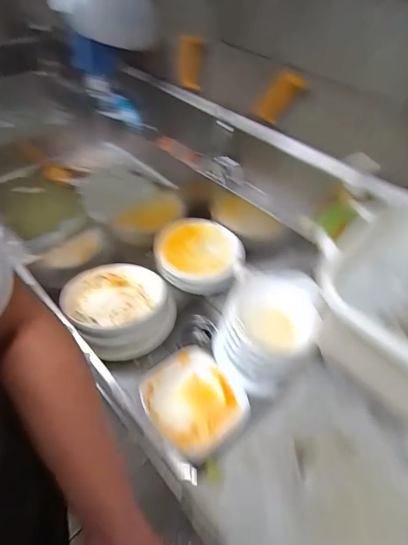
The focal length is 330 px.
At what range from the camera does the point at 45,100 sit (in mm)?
1595

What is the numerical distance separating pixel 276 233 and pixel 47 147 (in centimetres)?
97.4

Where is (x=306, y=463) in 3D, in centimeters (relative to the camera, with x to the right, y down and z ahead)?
(15.5, 28.8, 52.4)

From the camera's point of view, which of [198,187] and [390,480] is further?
[198,187]

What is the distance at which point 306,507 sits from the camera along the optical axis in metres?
0.49

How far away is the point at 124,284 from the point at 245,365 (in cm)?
37.9

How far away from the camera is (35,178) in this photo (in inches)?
42.82

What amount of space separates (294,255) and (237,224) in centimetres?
19.6

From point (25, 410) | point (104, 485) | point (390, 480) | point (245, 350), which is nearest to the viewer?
point (25, 410)

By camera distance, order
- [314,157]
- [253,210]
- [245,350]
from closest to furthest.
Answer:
[245,350]
[314,157]
[253,210]

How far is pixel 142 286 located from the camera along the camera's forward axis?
2.841 ft

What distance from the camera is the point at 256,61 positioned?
86.4cm

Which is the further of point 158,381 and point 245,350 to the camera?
point 245,350

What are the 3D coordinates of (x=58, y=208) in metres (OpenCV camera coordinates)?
(-0.471, -0.208, 1.067)

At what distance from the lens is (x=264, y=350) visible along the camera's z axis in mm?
644

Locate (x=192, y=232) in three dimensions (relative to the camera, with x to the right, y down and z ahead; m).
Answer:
(-0.034, -0.122, 0.998)

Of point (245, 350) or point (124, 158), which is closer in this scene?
point (245, 350)

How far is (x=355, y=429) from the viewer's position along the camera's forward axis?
1.814 ft

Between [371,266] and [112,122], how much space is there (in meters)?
1.04

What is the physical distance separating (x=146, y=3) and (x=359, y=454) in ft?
3.79

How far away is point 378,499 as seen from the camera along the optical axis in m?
0.50

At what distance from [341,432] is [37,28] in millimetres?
1691

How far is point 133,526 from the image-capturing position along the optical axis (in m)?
0.38
